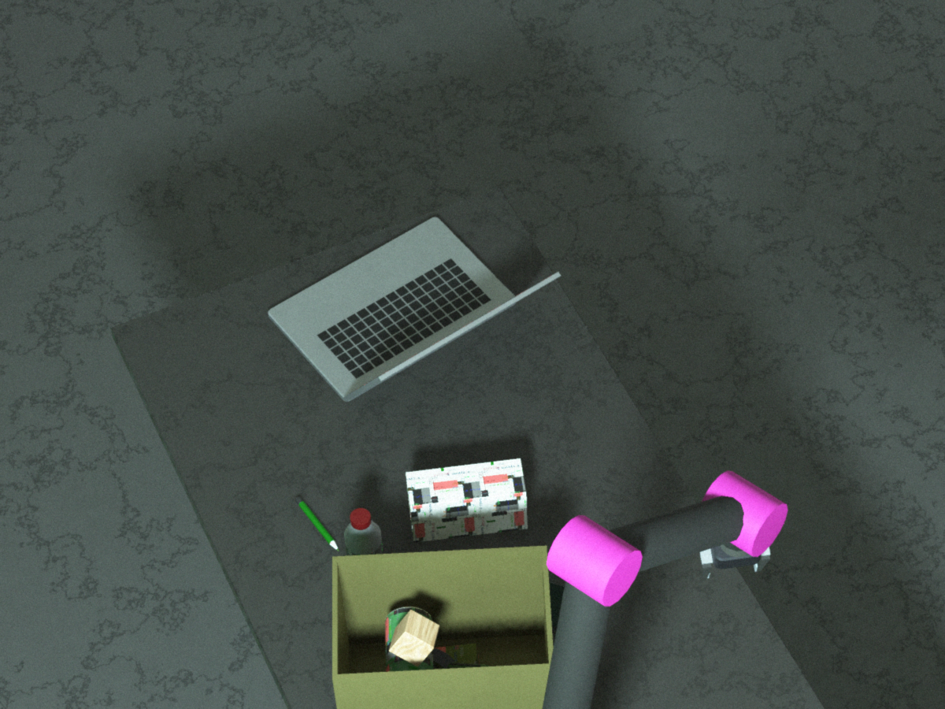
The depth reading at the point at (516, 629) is 13 ft.
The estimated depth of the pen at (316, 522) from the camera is 13 ft.
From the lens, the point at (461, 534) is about 13 ft away.
